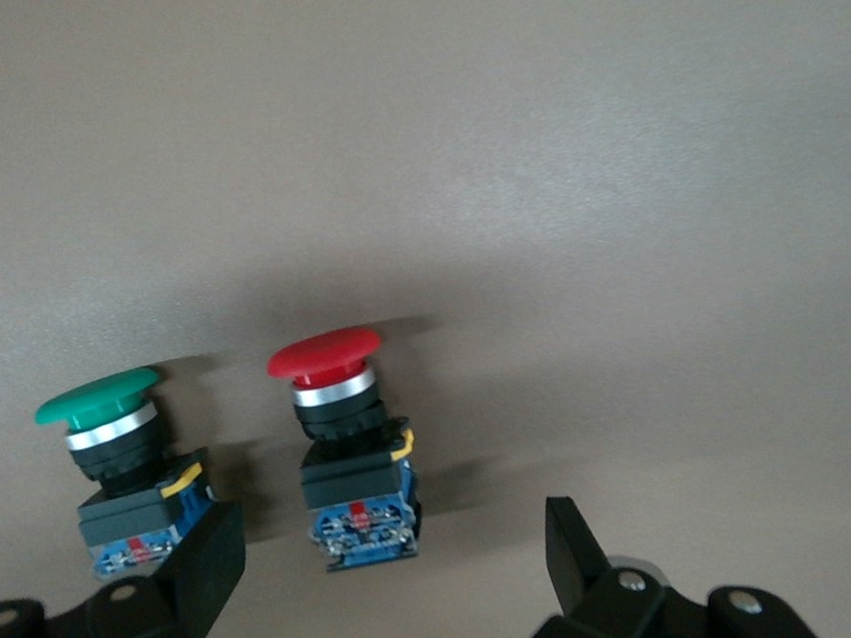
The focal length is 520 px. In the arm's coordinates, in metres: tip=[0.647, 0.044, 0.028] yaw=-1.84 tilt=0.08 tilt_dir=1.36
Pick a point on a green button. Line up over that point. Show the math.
Green button: at (96, 404)
Spot straight below the gripper: (399, 491)
Gap right in the picture ≈ -0.109 m
Gap up in the picture ≈ 0.029 m
Picture right, in the arm's axes = (cos(yaw), sin(yaw)) = (cos(-1.84), sin(-1.84)) = (-0.266, -0.964)
Picture up, in the arm's axes = (-sin(yaw), cos(yaw)) = (0.964, -0.266)
Move = gap right · picture right + gap up · picture up = -0.109 · (-0.266, -0.964) + 0.029 · (0.964, -0.266) = (0.057, 0.097) m
Goal = tip + move = (0.647, 0.044) + (0.057, 0.097) = (0.704, 0.141) m
Length of the move = √(0.057² + 0.097²) = 0.113 m
Lined up before the move (within 0.02 m)? 0.113 ≥ 0.02, so no
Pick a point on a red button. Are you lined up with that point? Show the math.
Red button: at (326, 359)
Spot straight below the gripper: (399, 491)
Gap right in the picture ≈ -0.024 m
Gap up in the picture ≈ 0.045 m
Picture right, in the arm's axes = (cos(yaw), sin(yaw)) = (cos(-1.84), sin(-1.84)) = (-0.266, -0.964)
Picture up, in the arm's axes = (-sin(yaw), cos(yaw)) = (0.964, -0.266)
Move = gap right · picture right + gap up · picture up = -0.024 · (-0.266, -0.964) + 0.045 · (0.964, -0.266) = (0.050, 0.011) m
Goal = tip + move = (0.647, 0.044) + (0.050, 0.011) = (0.697, 0.055) m
Length of the move = √(0.050² + 0.011²) = 0.051 m
Lined up (within 0.02 m)? 0.051 ≥ 0.02, so no
